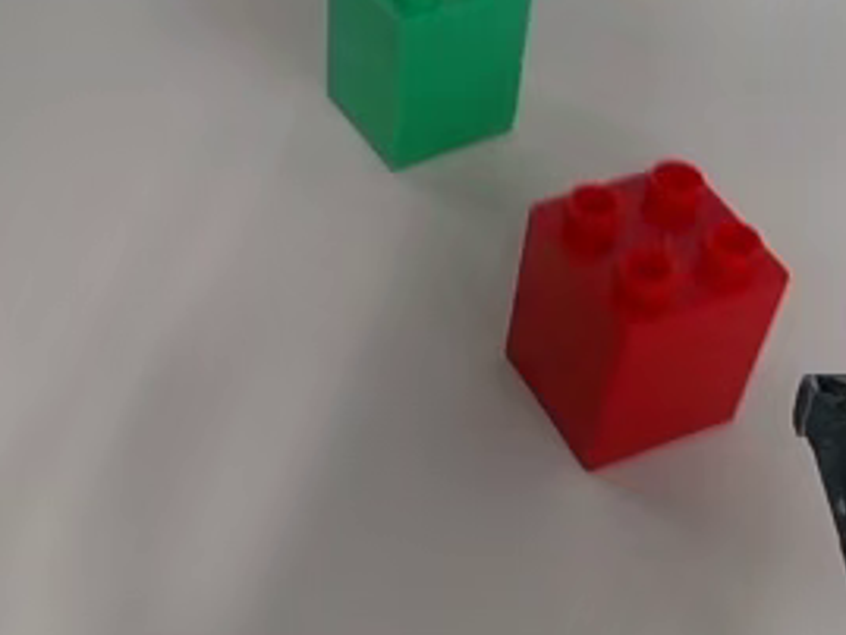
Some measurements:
Am I right that the red cube at (646, 290) is wider than 6 cm? True or false?
false
The red cube at (646, 290) — depth? Reply in plain English.
Measured from the camera, the red cube at (646, 290) is 18.5 cm away.
